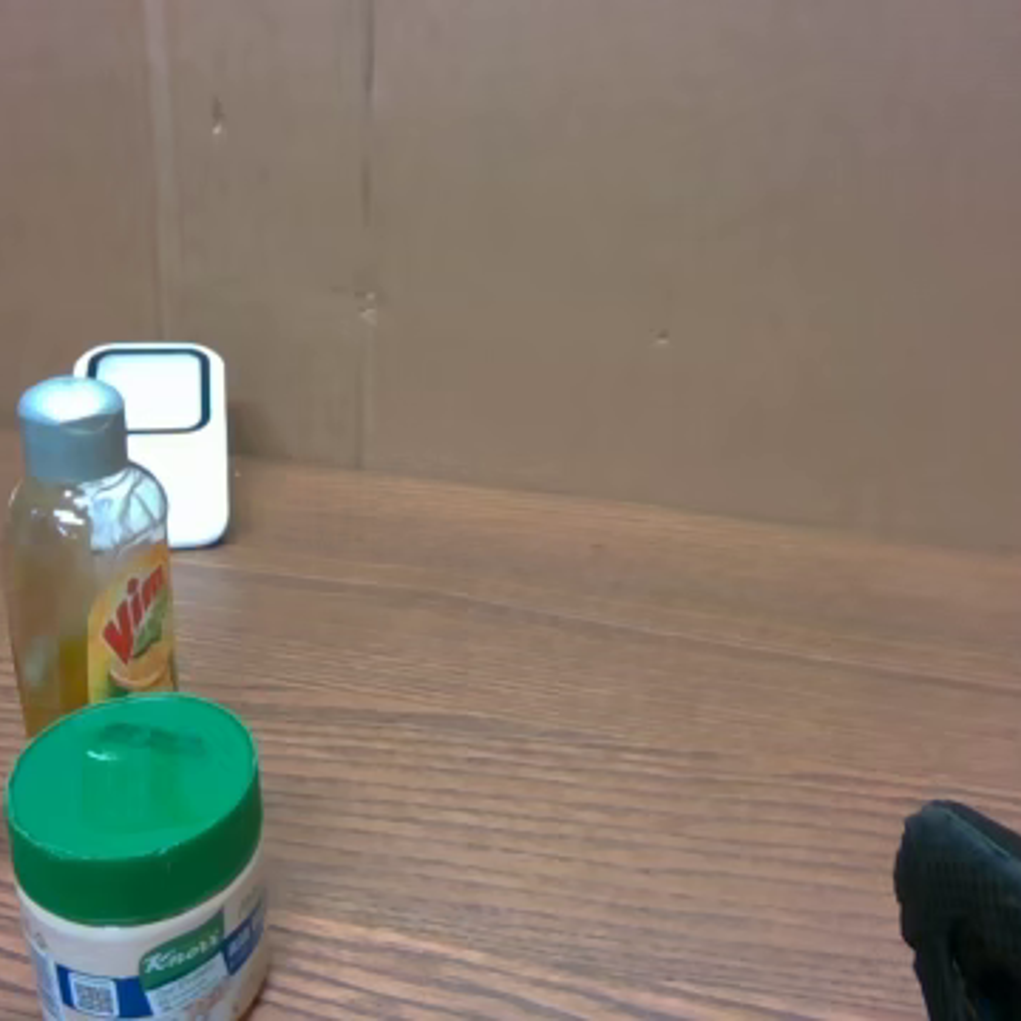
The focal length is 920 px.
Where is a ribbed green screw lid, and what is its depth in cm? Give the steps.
Location: (137, 775)
Edge pixels: (7, 809), (259, 809)
Size in the image = 259 - 7 = 252 px
Actual size ≈ 6.3 cm
Depth = focal length × actual size / size in the image = 920 × 6.3 / 252 = 23.0 cm
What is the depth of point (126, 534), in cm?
28.8
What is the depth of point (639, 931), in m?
0.310
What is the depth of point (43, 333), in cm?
66.2
